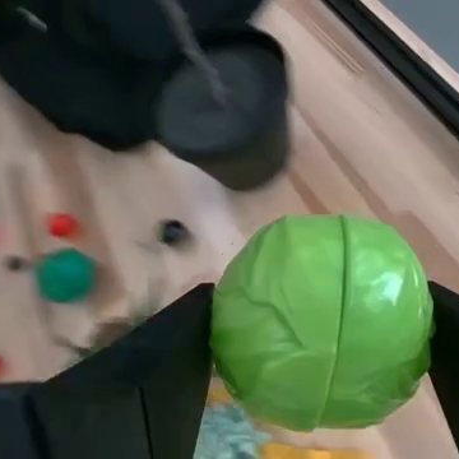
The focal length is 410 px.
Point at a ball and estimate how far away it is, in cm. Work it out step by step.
Pixel: (236, 344)
Edge pixels: (212, 323), (434, 323)
Apparent size = 434 - 212 = 222 px
True size ≈ 5.0 cm
Depth = focal length * true size / apparent size = 410 * 5.0 / 222 = 9.2 cm
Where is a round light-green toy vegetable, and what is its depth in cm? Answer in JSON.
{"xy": [321, 318], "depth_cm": 8.3}
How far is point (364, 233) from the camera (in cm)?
9.3
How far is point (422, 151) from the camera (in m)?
0.363
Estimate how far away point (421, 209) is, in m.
0.344
